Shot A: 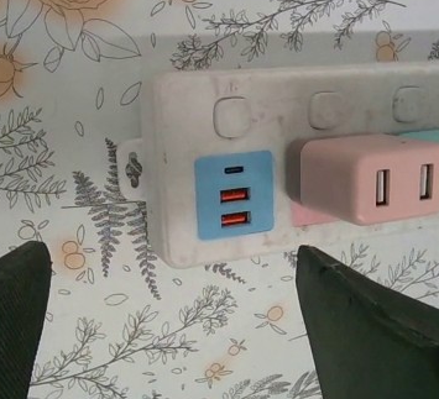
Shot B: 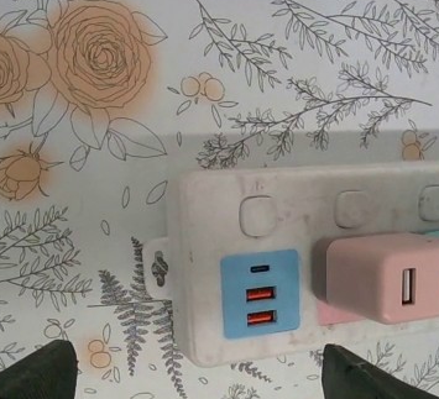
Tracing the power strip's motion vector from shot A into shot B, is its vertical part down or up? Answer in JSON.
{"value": "down"}
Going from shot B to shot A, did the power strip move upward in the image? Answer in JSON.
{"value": "yes"}
